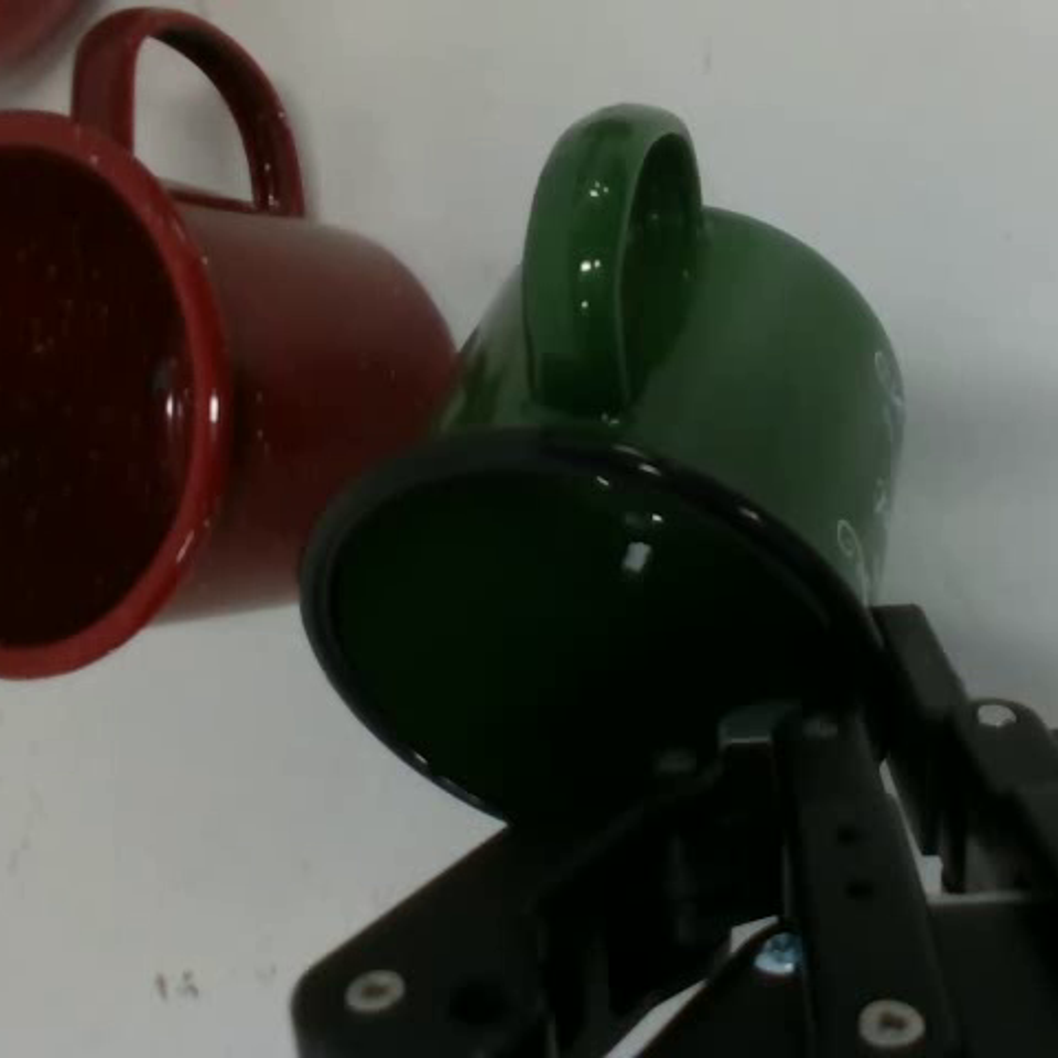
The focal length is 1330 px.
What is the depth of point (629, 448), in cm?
15.6
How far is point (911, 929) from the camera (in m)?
0.104
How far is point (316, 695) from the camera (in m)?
0.320
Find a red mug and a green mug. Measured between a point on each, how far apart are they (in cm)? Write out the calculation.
Red mug: pixel (214, 406), depth ≈ 22.2 cm
Green mug: pixel (627, 549), depth ≈ 22.0 cm
Difference in the image plane ≈ 7.2 cm
Depth difference = 22.2 − 22.0 = 0.2 cm
Distance = √(difference in the image plane² + depth difference²) = √(7.2² + 0.2²) = 7.2 cm
